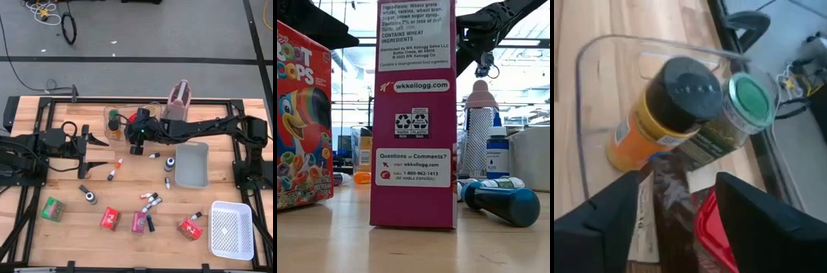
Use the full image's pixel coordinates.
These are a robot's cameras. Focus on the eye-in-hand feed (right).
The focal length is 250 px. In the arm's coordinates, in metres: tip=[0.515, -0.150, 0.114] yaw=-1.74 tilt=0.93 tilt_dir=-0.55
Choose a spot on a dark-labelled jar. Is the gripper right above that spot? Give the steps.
Dark-labelled jar: pixel (664, 208)
Going straight down, the gripper lands at: (660, 191)
Offset right in the picture ≈ 0.003 m
Offset up in the picture ≈ -0.009 m
Picture right, in the arm's axes = (cos(yaw), sin(yaw)) = (cos(-1.74), sin(-1.74)) = (-0.168, -0.986)
Picture up, in the arm's axes = (-sin(yaw), cos(yaw)) = (0.986, -0.168)
Move = offset right * picture right + offset up * picture up = 0.003 * (-0.168, -0.986) + (-0.009) * (0.986, -0.168) = (-0.009, -0.001) m
Target = tip + move = (0.515, -0.150) + (-0.009, -0.001) = (0.506, -0.151) m
Distance to move = sqrt((-0.009)^2 + (-0.001)^2) = 0.009 m
Lined up (within 0.02 m)? 0.009 < 0.02, so yes
